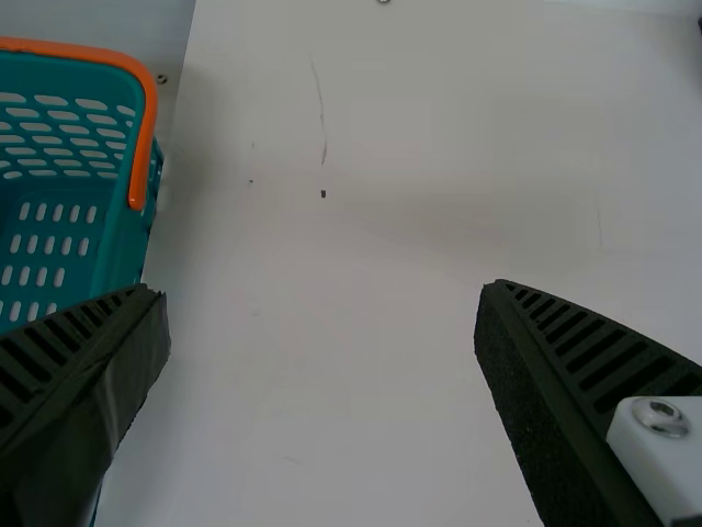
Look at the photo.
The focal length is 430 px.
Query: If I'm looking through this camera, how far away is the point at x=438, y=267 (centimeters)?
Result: about 33.2 centimeters
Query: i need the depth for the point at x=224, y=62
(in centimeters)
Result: about 37.1 centimeters
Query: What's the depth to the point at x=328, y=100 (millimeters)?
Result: about 367 millimeters
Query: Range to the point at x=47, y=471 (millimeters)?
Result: about 66 millimeters
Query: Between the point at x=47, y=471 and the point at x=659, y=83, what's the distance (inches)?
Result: about 20.1 inches
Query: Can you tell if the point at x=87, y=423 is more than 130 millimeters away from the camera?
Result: no
